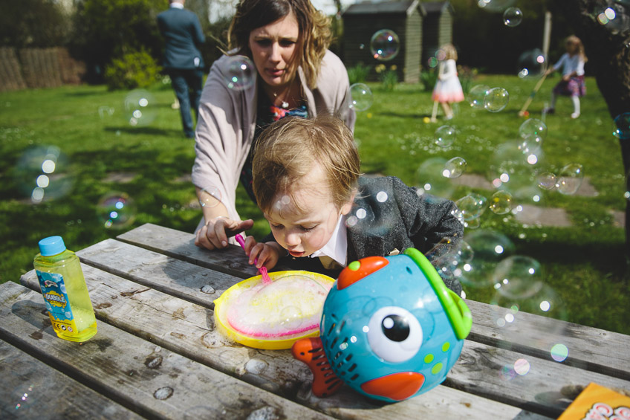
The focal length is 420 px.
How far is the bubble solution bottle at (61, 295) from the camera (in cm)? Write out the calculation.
Opposite edges: (49, 236), (79, 342)
Actual size ~ 31.1 cm
Size in the image = sqrt((79 - 49)**2 + (342 - 236)**2) = 110 px
Depth = focal length * actual size / size in the image = 420 * 31.1 / 110 = 118.7 cm
